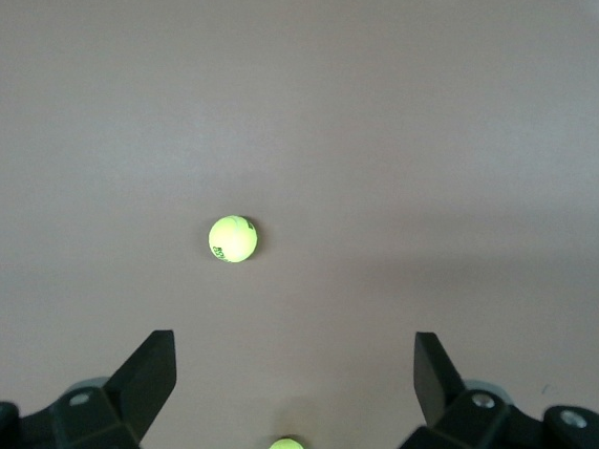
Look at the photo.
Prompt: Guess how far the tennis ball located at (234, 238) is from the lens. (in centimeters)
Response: 56.7

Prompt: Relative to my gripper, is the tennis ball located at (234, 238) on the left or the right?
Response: left

